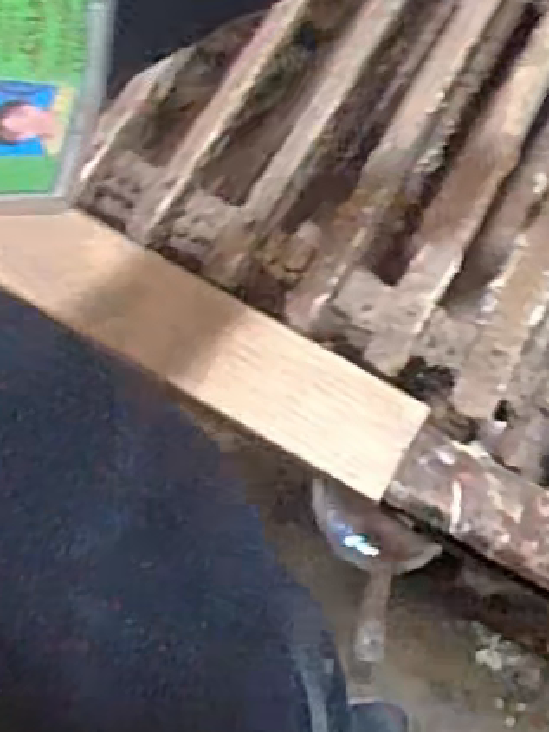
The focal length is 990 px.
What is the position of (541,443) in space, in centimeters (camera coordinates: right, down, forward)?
(19.4, 5.6, 72.3)

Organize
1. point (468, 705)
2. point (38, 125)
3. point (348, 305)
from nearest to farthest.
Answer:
point (38, 125), point (348, 305), point (468, 705)

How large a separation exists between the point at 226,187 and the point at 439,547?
2.127 ft

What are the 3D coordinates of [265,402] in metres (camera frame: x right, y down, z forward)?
(-0.005, 0.021, 0.626)

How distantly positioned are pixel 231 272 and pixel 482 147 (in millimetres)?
207

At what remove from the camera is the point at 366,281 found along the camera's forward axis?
27.56 inches

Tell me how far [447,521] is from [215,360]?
0.578 ft

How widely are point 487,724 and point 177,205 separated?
1.04 m

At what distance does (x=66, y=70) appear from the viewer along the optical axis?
304 millimetres

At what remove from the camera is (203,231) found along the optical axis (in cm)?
73.3

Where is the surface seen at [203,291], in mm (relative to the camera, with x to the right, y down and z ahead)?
(-46, -49, 647)

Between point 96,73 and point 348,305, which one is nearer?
point 96,73

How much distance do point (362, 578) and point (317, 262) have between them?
61.9 centimetres

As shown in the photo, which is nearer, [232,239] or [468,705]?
[232,239]

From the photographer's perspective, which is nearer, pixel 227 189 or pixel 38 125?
pixel 38 125

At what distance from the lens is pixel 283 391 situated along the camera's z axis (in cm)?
62.5

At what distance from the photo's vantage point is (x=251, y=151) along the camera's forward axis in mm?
732

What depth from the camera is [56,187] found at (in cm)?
32.9

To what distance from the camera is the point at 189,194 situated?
0.73 meters

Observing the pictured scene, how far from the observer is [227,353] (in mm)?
632

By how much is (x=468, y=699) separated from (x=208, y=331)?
41.20 inches

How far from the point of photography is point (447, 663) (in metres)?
1.49

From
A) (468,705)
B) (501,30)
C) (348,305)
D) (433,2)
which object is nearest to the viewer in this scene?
(348,305)
